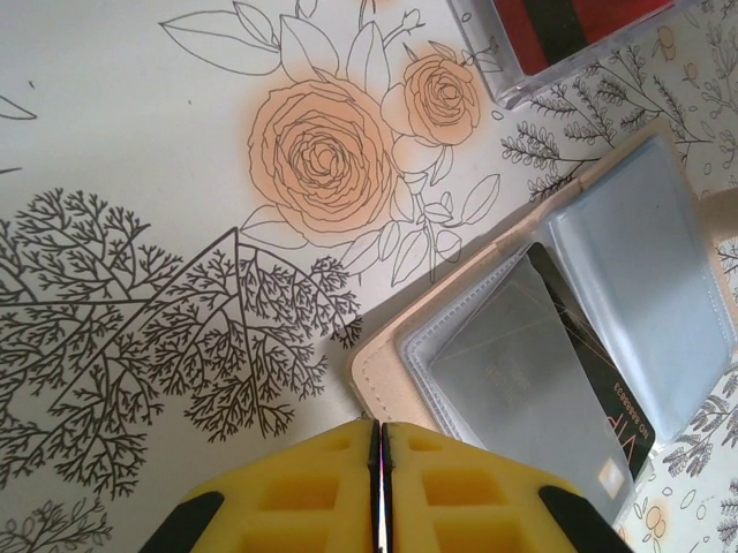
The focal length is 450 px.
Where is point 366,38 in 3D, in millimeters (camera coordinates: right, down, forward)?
(-2, -63, 117)

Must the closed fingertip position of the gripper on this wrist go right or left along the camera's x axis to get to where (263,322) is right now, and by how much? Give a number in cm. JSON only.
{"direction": "left", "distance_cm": 2.7}

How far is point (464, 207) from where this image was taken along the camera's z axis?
5.13 inches

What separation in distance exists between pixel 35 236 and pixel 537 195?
133mm

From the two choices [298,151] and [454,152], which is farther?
[454,152]

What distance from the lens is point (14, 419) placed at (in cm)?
8.2

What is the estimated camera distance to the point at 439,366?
0.114 m

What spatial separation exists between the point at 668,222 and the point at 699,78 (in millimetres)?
72

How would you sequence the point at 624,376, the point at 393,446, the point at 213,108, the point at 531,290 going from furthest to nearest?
the point at 624,376, the point at 531,290, the point at 213,108, the point at 393,446

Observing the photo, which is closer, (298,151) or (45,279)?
(45,279)

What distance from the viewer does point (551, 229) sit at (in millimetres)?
146

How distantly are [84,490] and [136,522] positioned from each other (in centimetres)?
1.2

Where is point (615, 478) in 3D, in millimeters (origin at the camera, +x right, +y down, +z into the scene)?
(77, 64, 141)

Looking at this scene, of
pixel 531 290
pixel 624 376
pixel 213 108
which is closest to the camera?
pixel 213 108

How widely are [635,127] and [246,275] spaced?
0.512 feet

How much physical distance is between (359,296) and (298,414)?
0.032 meters

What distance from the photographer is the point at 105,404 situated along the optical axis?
88 mm

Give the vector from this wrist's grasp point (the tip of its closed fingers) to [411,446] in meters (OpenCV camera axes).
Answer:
(0.005, -0.005, -0.016)

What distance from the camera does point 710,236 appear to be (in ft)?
0.612

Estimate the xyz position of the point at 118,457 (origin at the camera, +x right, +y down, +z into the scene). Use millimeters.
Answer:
(-51, 36, 89)

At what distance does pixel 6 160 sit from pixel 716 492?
26.1 centimetres

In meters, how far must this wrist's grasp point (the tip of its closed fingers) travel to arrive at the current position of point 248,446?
0.031

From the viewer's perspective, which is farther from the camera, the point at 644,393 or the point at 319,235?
the point at 644,393

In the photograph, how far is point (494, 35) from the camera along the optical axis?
13.7 centimetres

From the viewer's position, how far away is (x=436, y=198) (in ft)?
0.414

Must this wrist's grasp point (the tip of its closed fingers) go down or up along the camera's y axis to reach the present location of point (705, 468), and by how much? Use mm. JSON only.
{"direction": "down", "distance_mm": 45}

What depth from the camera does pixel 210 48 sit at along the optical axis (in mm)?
99
